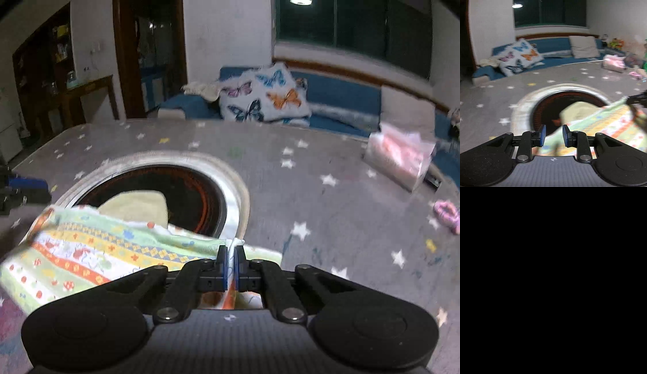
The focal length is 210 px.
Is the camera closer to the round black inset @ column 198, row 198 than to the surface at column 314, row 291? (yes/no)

No

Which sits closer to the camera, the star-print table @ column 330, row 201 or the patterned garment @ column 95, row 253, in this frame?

patterned garment

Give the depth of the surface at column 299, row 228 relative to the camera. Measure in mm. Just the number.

224

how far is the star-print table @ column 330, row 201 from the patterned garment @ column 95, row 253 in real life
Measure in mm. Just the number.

281

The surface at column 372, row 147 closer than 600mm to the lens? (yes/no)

Yes

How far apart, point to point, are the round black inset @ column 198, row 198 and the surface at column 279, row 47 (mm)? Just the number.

2231

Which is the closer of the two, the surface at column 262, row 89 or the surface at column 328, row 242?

surface at column 328, row 242

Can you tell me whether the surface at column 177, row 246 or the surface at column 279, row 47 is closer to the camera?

surface at column 177, row 246

